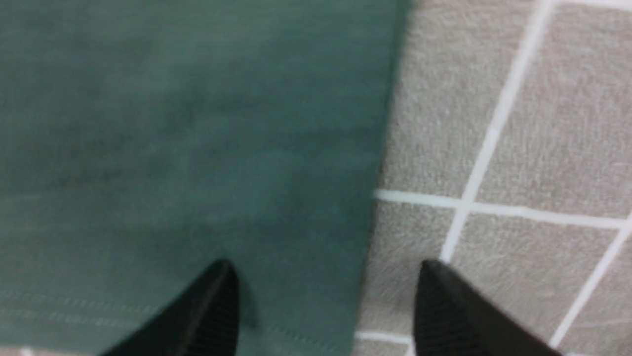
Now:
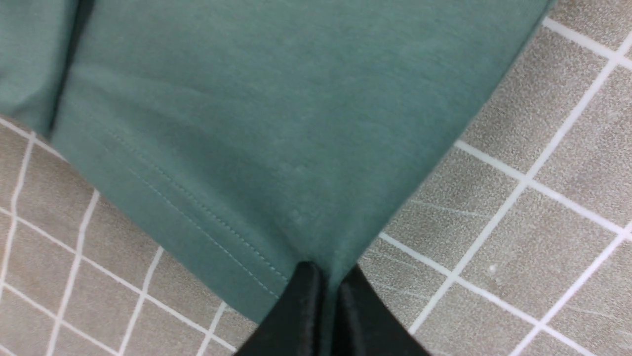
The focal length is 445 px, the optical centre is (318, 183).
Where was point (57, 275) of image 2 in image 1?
out of view
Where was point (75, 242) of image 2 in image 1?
out of view
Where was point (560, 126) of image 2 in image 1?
[489, 120]
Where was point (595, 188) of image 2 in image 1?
[571, 185]
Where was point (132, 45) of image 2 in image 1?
out of view
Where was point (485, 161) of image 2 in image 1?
[397, 204]
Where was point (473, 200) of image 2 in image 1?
[404, 255]
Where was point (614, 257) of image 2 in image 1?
[623, 257]
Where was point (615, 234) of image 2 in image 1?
[617, 231]
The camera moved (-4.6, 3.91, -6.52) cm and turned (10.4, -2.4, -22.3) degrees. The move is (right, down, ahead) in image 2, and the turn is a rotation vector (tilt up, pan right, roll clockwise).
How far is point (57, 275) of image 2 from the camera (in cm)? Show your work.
Same point in image 1: out of view, so can't triangulate
Depth by eye ≈ 23.5 cm
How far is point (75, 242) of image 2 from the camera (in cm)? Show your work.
Same point in image 1: out of view, so can't triangulate
Depth by eye ≈ 22.5 cm
